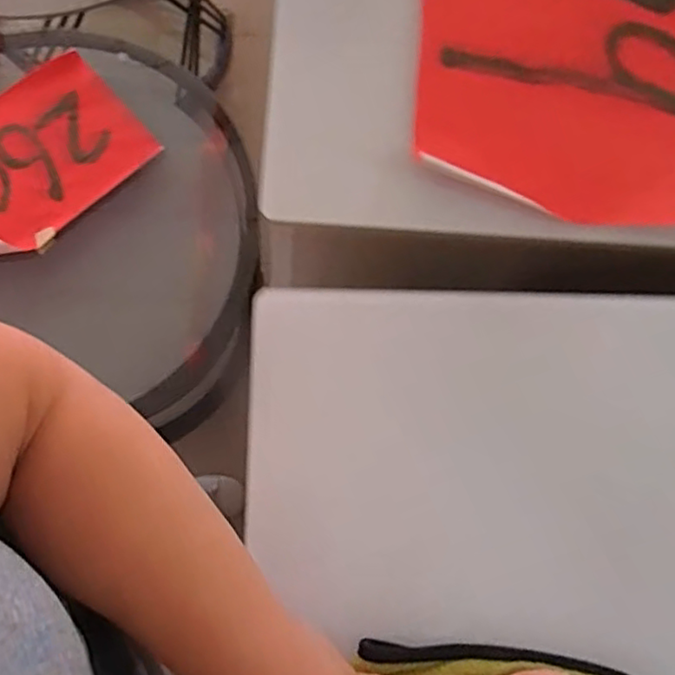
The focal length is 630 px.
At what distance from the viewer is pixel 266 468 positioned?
363 mm

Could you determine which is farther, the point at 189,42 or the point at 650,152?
the point at 189,42

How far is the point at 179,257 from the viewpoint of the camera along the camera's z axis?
910 mm

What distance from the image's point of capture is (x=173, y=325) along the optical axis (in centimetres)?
87.3

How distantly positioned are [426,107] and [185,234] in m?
0.566

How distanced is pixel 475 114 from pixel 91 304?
0.622 meters

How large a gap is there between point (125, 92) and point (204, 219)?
10.69 inches

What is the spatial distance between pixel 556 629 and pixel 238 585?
0.191 meters

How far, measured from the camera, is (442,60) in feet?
1.463

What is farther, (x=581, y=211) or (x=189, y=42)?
(x=189, y=42)

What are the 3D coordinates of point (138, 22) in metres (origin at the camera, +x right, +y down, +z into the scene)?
(-0.495, -0.780, 1.503)

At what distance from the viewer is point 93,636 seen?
30.7 centimetres

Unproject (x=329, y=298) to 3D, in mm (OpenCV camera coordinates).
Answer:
(-7, -26, 400)

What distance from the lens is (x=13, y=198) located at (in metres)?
0.898

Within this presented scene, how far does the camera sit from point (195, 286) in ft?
2.923

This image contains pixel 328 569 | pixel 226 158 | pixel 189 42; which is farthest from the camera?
pixel 189 42

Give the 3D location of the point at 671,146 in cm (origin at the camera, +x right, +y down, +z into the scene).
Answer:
(22.4, -13.1, 44.9)

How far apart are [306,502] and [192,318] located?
0.561 m

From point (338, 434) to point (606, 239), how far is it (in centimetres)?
21.9

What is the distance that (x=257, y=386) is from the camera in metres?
0.370

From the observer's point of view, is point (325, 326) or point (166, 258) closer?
point (325, 326)

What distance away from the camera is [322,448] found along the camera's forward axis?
374 mm

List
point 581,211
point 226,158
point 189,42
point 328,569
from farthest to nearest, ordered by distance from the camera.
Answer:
point 189,42
point 226,158
point 581,211
point 328,569
